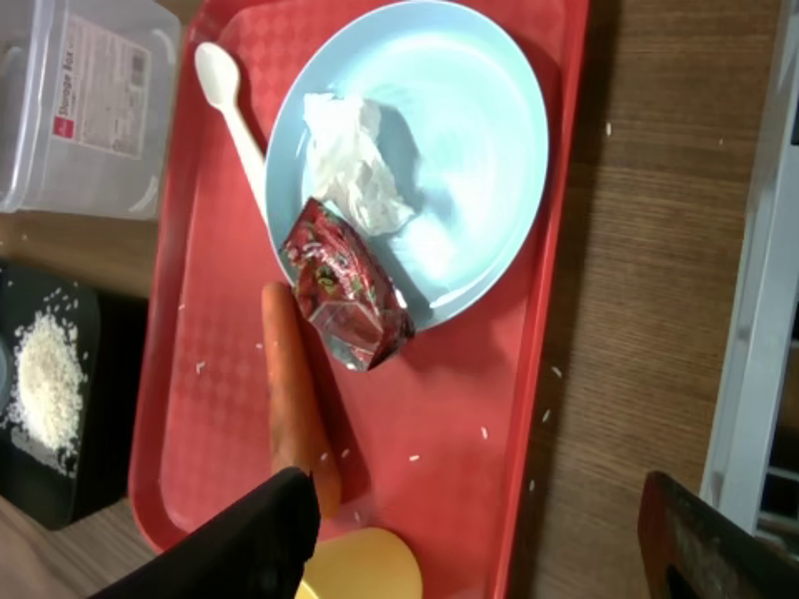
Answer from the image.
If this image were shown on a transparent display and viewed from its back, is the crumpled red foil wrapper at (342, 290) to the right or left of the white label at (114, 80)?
left
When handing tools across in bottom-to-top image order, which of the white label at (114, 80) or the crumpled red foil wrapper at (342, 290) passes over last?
the white label
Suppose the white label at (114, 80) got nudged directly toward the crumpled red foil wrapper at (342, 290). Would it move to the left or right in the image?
right
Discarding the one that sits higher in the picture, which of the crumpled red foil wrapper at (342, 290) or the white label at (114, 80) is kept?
the crumpled red foil wrapper
